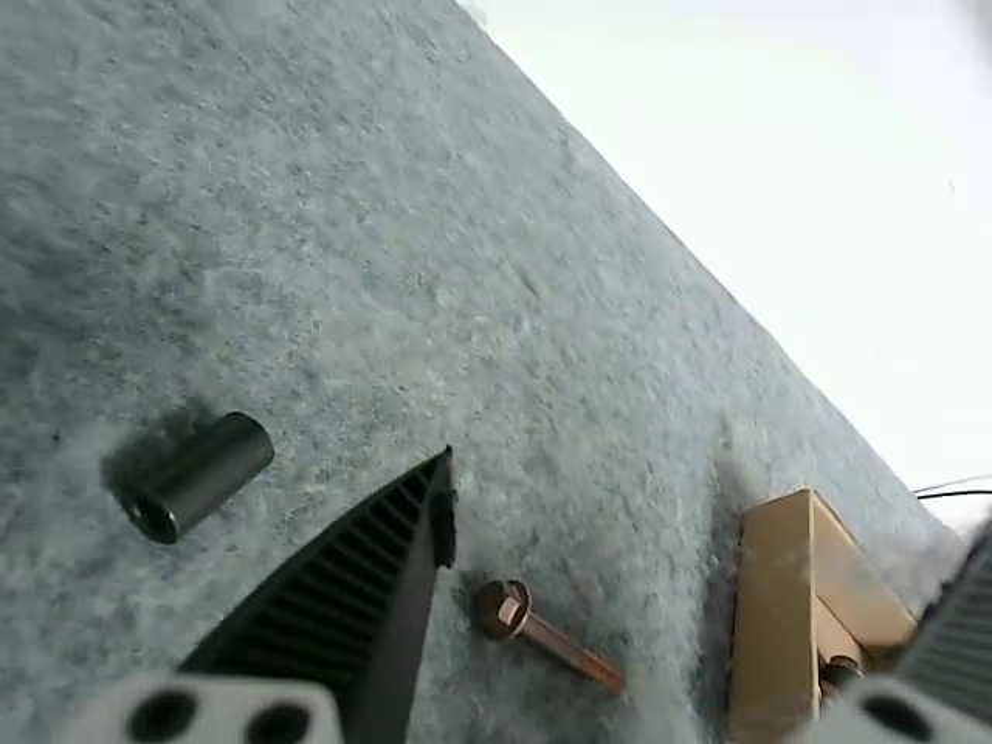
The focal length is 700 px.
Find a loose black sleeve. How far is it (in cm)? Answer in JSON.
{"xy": [194, 473], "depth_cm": 16.5}
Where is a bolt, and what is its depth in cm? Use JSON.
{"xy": [543, 628], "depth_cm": 23.1}
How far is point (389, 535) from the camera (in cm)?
10.7
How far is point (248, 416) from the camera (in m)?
0.181
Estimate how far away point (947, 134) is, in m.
0.412
